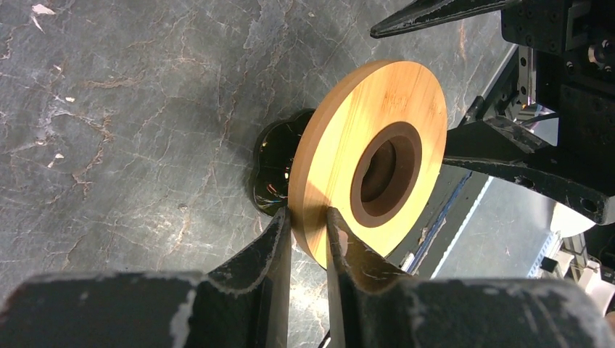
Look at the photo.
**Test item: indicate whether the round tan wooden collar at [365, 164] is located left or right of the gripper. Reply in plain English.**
To bring the tool in line with the round tan wooden collar at [365, 164], nudge it right.

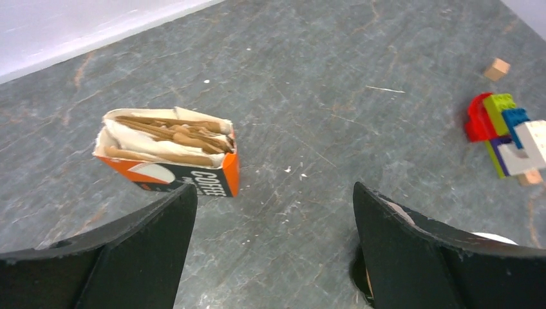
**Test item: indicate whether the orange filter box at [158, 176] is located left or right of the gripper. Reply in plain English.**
To bring the tool in line with the orange filter box at [158, 176], nudge it left.

